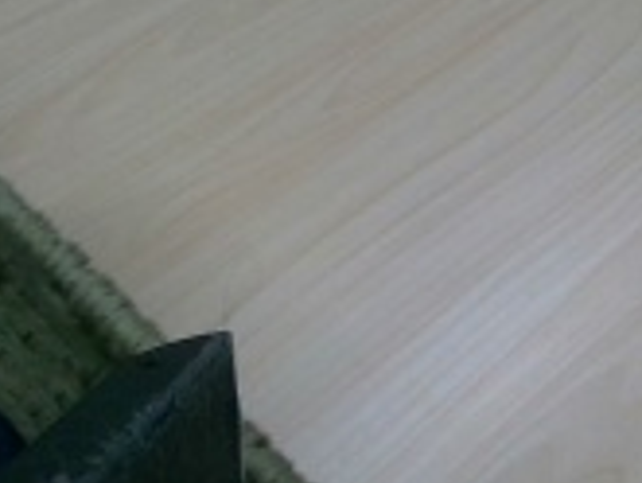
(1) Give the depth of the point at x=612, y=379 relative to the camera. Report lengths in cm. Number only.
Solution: 26.8
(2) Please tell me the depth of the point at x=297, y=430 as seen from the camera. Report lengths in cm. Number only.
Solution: 27.1
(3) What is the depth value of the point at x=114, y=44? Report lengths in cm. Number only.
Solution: 39.2
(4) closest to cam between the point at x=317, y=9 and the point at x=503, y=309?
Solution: point at x=503, y=309
